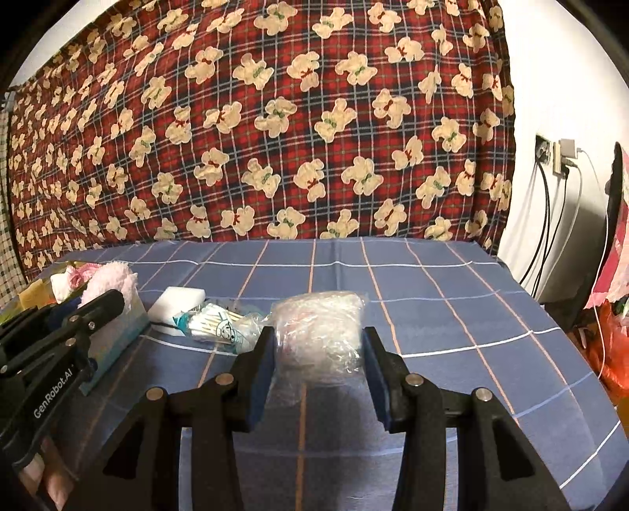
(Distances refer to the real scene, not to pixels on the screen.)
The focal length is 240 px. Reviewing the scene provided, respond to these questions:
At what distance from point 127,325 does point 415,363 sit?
11.71 inches

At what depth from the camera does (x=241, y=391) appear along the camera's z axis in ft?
0.235

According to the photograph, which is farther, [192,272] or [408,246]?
[408,246]

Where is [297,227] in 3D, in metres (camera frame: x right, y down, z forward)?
(-0.038, -0.084, 0.469)

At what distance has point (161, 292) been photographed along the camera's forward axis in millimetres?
299

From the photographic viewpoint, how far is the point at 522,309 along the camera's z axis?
243 millimetres

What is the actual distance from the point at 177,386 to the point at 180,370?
19 mm

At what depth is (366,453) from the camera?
0.128 meters

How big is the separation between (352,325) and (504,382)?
18.5cm

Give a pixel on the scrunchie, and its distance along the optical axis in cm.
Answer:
(112, 281), 12.4 cm

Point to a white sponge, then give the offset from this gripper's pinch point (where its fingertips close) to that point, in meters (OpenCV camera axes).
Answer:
(181, 300), offset (-0.144, -0.005, 0.096)

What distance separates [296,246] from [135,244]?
407mm

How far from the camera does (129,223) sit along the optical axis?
1.417 feet

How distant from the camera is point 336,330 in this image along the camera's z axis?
0.111 metres

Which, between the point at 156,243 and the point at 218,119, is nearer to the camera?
the point at 218,119

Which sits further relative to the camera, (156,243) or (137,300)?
(156,243)

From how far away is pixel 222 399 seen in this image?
66 millimetres

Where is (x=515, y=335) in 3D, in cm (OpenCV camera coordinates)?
(23.5, 7.7, 20.8)

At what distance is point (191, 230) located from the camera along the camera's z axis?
464 mm
